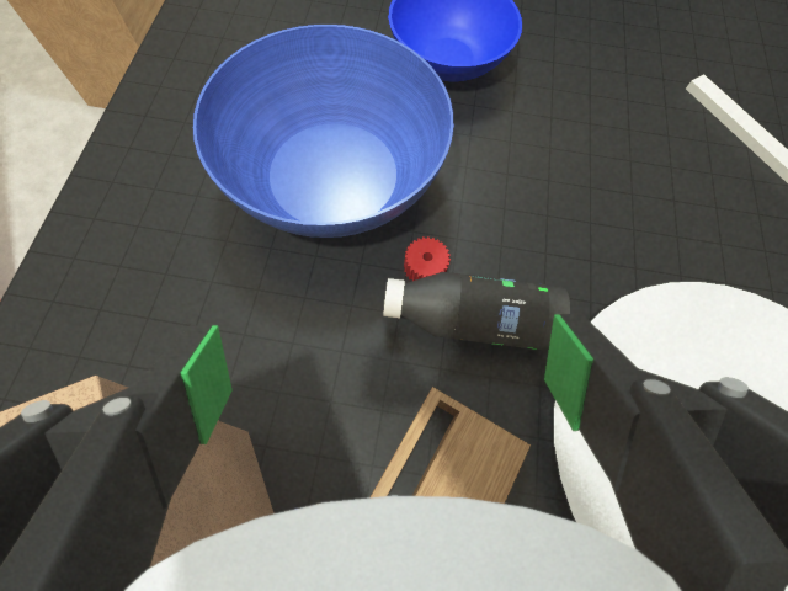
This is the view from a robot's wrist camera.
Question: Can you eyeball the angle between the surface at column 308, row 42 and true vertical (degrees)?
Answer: Approximately 12°.

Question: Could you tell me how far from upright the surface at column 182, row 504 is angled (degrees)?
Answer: Approximately 0°.

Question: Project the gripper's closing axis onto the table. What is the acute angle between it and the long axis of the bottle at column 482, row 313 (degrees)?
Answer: Approximately 9°.

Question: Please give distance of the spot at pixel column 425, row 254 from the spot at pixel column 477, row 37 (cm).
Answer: Approximately 28.2 cm.

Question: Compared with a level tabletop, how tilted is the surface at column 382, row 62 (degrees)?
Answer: Approximately 71°.

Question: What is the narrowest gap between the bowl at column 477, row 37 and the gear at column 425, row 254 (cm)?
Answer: Approximately 17.3 cm.

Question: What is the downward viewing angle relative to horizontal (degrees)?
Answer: Approximately 68°.

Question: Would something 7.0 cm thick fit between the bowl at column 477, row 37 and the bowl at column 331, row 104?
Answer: No.

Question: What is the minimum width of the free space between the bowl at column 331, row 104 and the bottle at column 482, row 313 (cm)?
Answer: Approximately 4.1 cm.

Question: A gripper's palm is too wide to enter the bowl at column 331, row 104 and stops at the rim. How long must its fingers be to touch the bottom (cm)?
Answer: Approximately 7.4 cm.

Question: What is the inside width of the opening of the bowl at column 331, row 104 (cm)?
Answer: Approximately 20.0 cm.

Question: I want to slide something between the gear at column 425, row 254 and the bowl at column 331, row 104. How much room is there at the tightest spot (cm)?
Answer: Approximately 2.6 cm.

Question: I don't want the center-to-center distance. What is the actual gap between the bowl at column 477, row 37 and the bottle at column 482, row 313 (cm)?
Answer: Approximately 20.9 cm.

